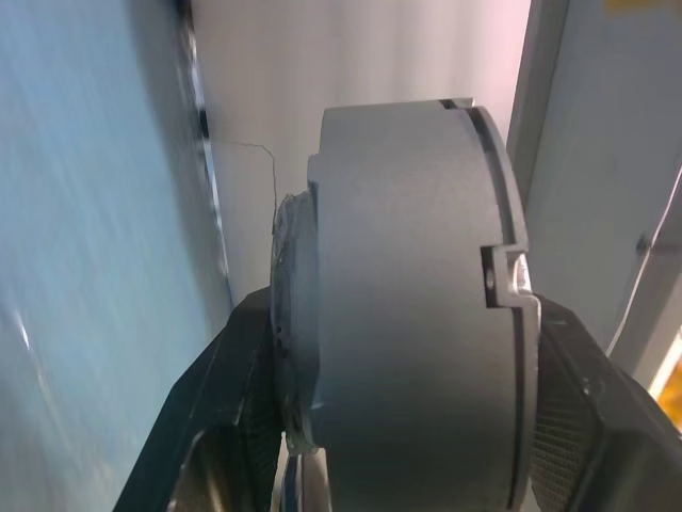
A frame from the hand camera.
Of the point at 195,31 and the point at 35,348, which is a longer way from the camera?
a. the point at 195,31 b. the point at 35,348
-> a. the point at 195,31
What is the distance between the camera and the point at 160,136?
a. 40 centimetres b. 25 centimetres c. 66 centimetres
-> a. 40 centimetres
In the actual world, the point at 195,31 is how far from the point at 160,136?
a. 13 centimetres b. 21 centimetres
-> b. 21 centimetres
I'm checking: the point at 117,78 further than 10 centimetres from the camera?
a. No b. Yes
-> b. Yes
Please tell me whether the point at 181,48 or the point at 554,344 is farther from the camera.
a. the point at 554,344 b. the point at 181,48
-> b. the point at 181,48
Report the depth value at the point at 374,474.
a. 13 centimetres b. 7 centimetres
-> b. 7 centimetres
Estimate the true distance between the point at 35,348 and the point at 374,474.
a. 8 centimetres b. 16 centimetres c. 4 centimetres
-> b. 16 centimetres
